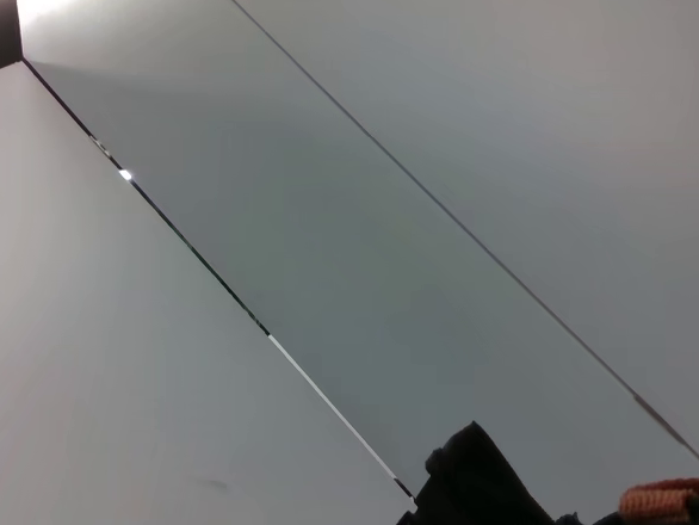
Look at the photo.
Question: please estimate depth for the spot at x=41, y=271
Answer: 868 millimetres.

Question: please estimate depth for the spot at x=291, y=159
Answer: 668 millimetres.

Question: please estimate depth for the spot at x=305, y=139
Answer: 636 millimetres.

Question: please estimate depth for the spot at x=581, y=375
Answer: 542 millimetres.

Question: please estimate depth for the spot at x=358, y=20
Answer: 518 millimetres.

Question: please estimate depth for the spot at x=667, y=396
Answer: 493 millimetres.

